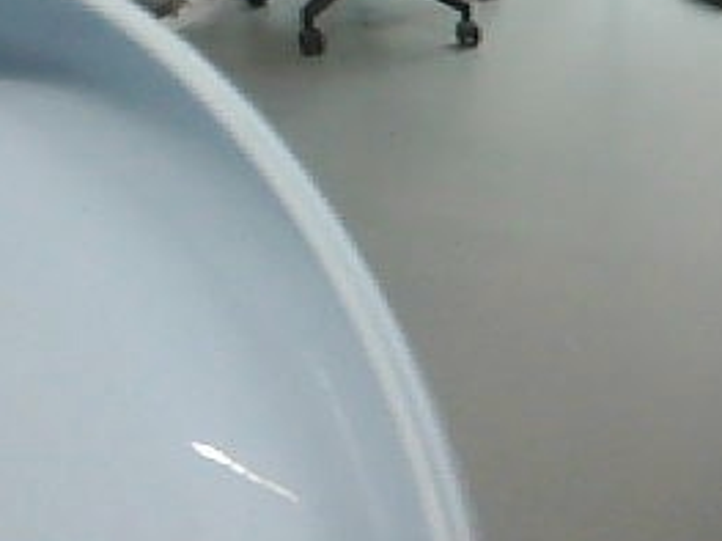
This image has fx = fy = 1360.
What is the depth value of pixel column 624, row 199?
7.9 ft

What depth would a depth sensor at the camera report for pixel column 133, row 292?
0.5 ft

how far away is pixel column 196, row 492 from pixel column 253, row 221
0.1 ft

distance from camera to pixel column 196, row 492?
0.5 ft

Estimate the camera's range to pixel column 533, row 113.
9.1 ft

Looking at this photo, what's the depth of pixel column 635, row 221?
7.6 ft

